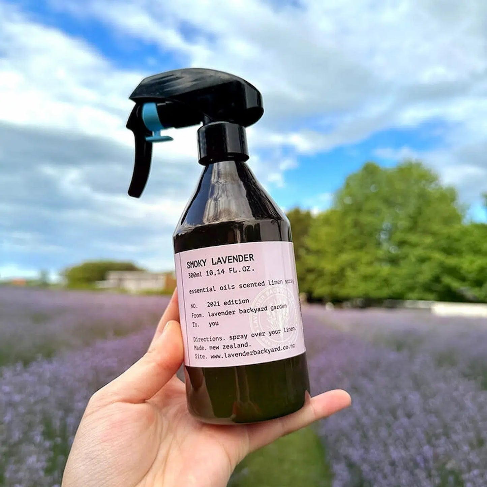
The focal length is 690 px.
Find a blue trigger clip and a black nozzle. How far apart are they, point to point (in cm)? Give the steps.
Blue trigger clip: pixel (153, 123), depth ≈ 38.8 cm
Black nozzle: pixel (190, 111), depth ≈ 37.8 cm
Difference in the image plane ≈ 2.2 cm
Depth difference = 38.8 - 37.8 = 1.0 cm
Distance = √(difference in the image plane² + depth difference²) = √(2.2² + 1.0²) = 2.4 cm
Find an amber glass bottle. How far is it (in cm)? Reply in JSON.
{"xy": [226, 253], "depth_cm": 34.5}
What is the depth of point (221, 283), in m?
0.347
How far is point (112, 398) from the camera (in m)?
0.373
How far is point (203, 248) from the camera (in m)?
0.350
